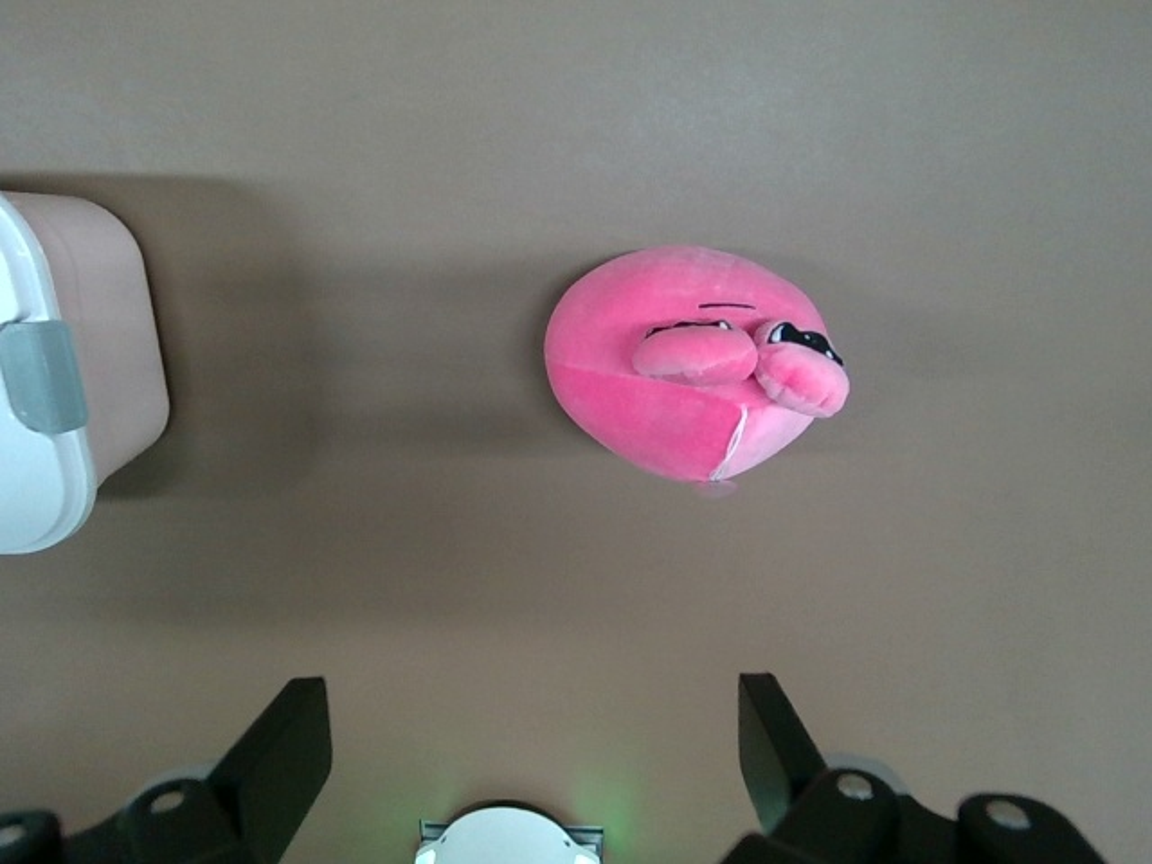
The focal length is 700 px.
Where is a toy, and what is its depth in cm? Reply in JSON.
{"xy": [693, 360], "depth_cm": 33.1}
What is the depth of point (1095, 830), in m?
0.664
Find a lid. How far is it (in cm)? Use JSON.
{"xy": [45, 458], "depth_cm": 41.0}
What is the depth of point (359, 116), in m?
0.480
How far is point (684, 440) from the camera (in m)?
0.408
